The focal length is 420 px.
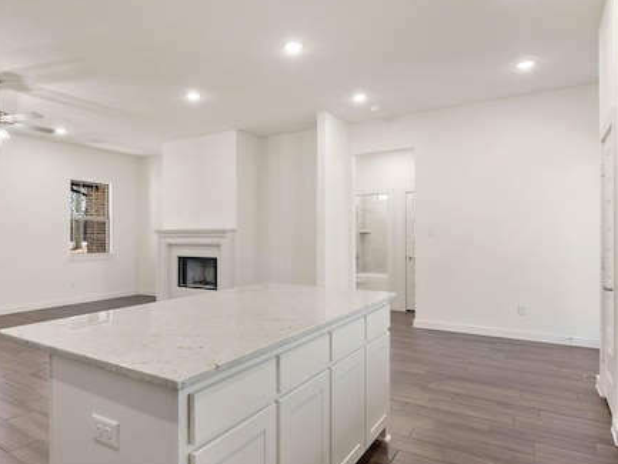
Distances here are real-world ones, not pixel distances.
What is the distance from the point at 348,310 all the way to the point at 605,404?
94.6 inches

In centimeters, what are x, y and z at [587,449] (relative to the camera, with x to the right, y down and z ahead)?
(158, 125, 257)

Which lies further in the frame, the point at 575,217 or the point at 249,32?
the point at 575,217

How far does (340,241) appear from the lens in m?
5.96

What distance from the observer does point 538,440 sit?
265 cm

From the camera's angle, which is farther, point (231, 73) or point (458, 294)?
point (458, 294)

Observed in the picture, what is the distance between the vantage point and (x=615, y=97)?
9.07 feet

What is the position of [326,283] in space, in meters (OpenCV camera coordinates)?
(0.20, 0.68, 5.57)

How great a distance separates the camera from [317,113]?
5654 millimetres

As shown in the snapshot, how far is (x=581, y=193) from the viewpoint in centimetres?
495

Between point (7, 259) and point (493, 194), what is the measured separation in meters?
7.05

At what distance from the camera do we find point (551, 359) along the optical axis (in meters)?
4.37

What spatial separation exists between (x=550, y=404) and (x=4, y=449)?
11.9 feet

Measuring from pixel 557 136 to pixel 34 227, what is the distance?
7.53 metres

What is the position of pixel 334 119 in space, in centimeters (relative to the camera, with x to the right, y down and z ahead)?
(32, -153, 585)

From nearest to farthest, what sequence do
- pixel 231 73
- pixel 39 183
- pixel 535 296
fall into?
pixel 231 73 → pixel 535 296 → pixel 39 183

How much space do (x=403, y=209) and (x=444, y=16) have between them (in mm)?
4221

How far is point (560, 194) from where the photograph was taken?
502cm

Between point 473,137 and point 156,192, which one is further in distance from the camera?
point 156,192

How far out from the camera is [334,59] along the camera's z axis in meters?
3.96

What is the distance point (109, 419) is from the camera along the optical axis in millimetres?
1206

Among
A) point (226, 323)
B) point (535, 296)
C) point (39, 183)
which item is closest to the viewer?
point (226, 323)

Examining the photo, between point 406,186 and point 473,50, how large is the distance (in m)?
3.48
